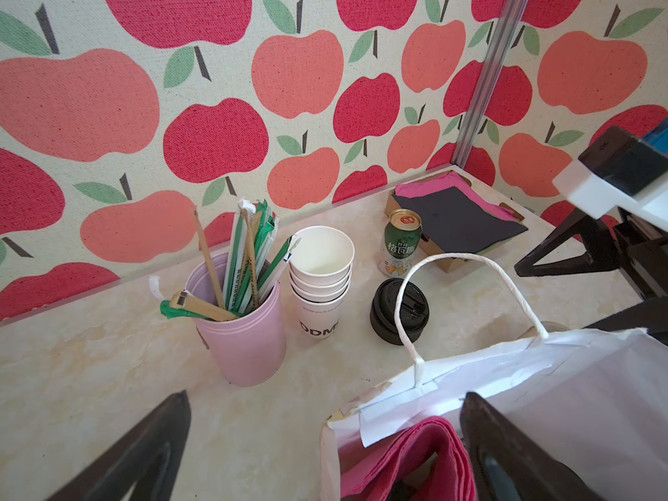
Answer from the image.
Using depth, how far is point 499,296 from point 371,92?
A) 47 cm
B) 23 cm
Answer:
A) 47 cm
Tell me if point 371,92 is farther away than point 272,47.
A) No
B) Yes
Answer:
B) Yes
Am I right that point 552,356 is closer to the camera than point 63,407, or not?
A) Yes
B) No
Answer:
A) Yes
Say whether point 499,296 is located less than 40 cm from the camera that shot this.
A) No
B) Yes
Answer:
A) No
Along the viewing direction, how far away is point 510,387?
A) 5 cm
B) 22 cm
C) 11 cm
D) 2 cm
Answer:
B) 22 cm
